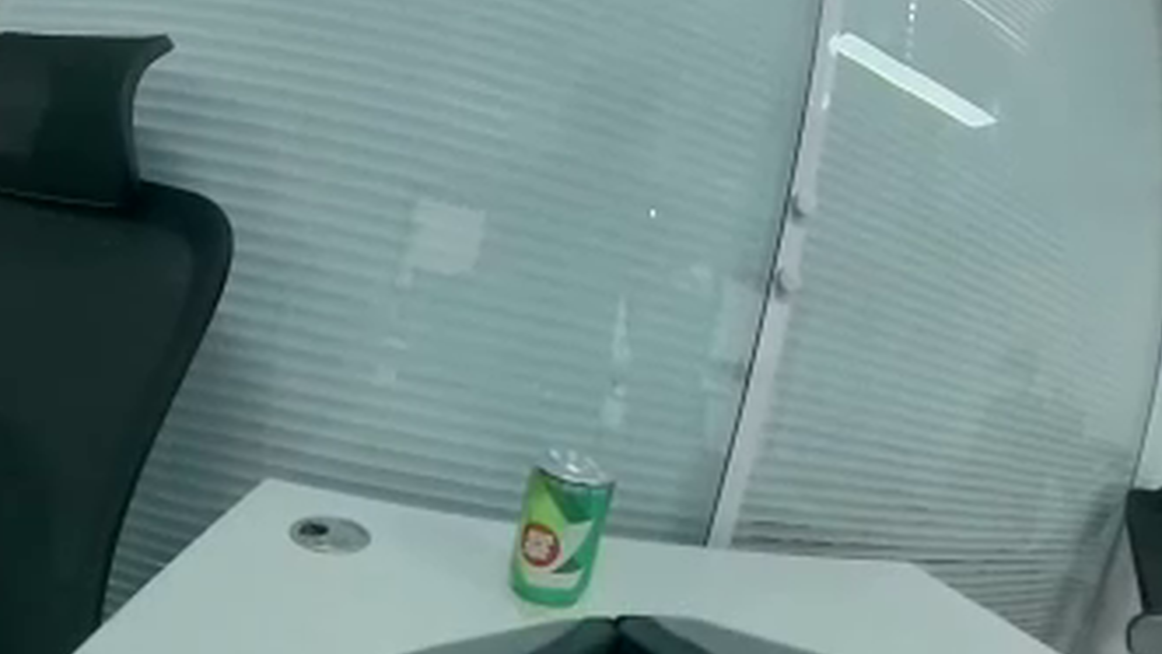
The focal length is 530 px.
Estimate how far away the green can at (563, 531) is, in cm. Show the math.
Real size ≈ 6.2 cm
Opposite edges: (520, 521), (601, 541)
Size in pixels = √((601 - 520)² + (541 - 521)²) = 83 px
Distance from the camera = focal length · real size / size in pixels = 530 · 6.2 / 83 = 39.6 cm
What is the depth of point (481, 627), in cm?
33.2
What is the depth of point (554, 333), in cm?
57.6
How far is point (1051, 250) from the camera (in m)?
0.76
